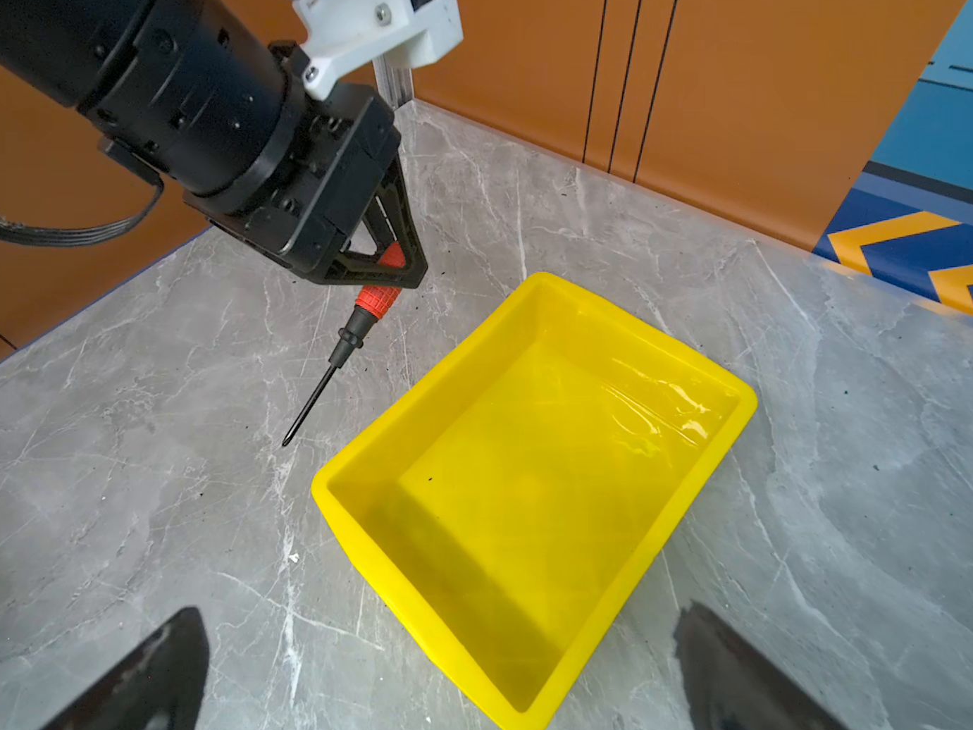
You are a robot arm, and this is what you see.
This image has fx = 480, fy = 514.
Is the screwdriver located at the right of the gripper, in this picture? True or false?
False.
Is the yellow bin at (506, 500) located at the right of the gripper, in this picture? True or false?
True.
Compute the distance along the gripper's forward axis from the finger tips to the yellow bin. Give it in mm. Just the number.
211
